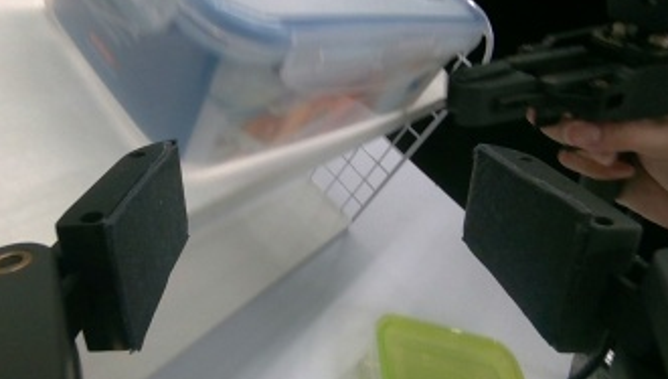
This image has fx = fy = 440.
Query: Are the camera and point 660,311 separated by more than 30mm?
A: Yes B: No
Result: A
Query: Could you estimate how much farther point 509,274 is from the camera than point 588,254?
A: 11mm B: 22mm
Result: B
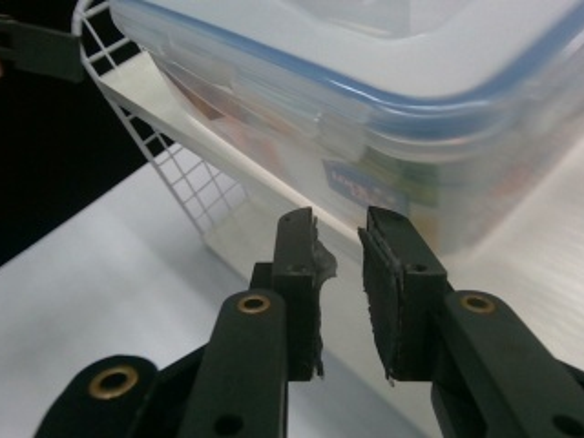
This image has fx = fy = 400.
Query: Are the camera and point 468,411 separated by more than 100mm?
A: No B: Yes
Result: A
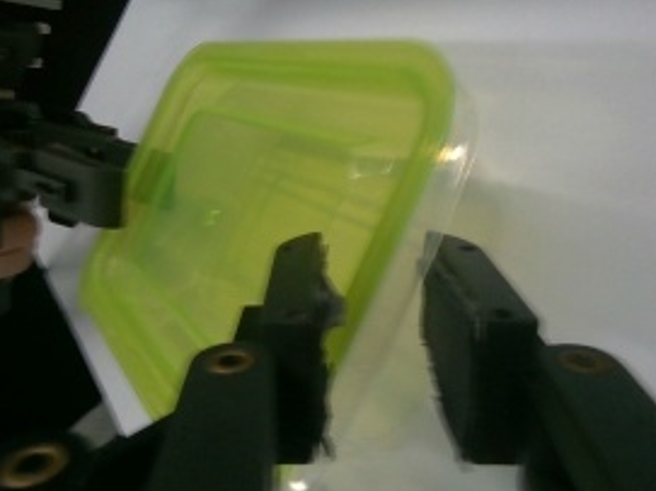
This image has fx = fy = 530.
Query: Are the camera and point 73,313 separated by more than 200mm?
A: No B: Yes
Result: B
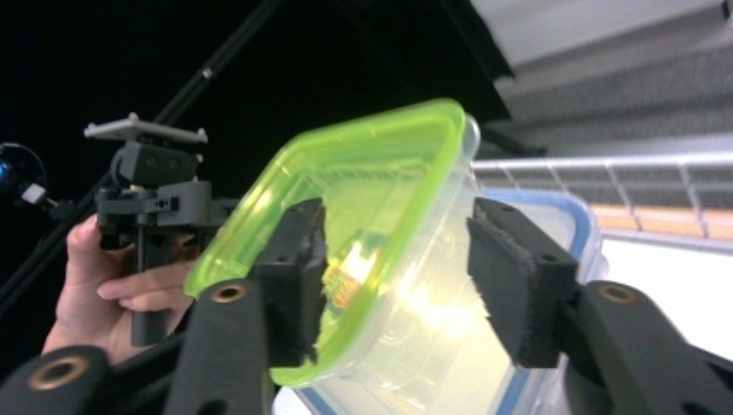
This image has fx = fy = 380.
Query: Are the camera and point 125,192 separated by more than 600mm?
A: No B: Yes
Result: A
